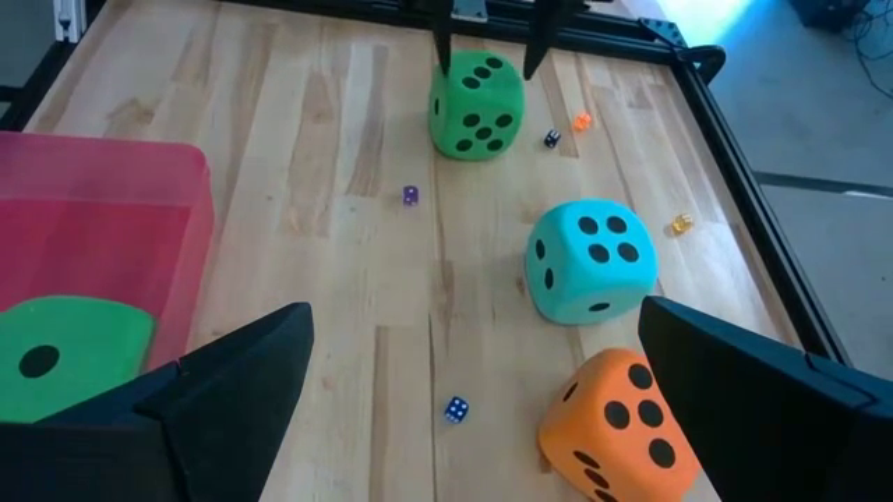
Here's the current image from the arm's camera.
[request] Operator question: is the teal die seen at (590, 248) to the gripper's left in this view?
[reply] no
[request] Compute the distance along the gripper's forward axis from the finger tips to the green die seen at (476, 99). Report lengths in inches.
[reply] 13.4 in
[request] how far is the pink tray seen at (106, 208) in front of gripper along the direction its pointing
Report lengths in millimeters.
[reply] 263 mm
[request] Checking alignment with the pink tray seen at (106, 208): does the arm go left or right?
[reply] left
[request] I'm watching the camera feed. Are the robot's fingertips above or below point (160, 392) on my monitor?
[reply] above
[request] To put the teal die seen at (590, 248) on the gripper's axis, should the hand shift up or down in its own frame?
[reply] down
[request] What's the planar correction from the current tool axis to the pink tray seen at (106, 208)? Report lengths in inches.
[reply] left by 11.4 in; down by 1.7 in
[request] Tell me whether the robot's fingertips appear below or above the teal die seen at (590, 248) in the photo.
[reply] below
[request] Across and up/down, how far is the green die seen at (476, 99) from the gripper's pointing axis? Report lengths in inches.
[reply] right by 0.7 in; up by 1.5 in
